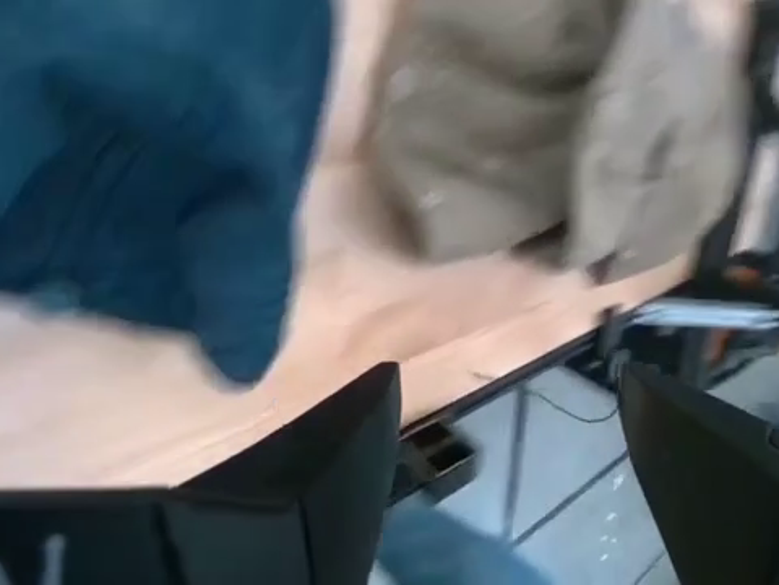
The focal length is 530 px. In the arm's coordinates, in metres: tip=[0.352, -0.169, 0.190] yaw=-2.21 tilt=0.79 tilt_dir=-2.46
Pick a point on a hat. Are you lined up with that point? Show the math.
Hat: at (120, 163)
Where the gripper would land if lowered straight down: (228, 213)
Offset right in the image: about -0.026 m
Offset up in the image: about 0.020 m
Image right, in the arm's axes = (cos(yaw), sin(yaw)) = (cos(-2.21), sin(-2.21)) = (-0.597, -0.803)
Image up, in the arm's axes = (-sin(yaw), cos(yaw)) = (0.803, -0.597)
Move = offset right * image right + offset up * image up = -0.026 * (-0.597, -0.803) + 0.020 * (0.803, -0.597) = (0.032, 0.009) m
New position = tip + move = (0.352, -0.169) + (0.032, 0.009) = (0.384, -0.160) m
Distance to move = sqrt(0.032^2 + 0.009^2) = 0.033 m
Lined up (within 0.02 m)? 0.033 >= 0.02, so no
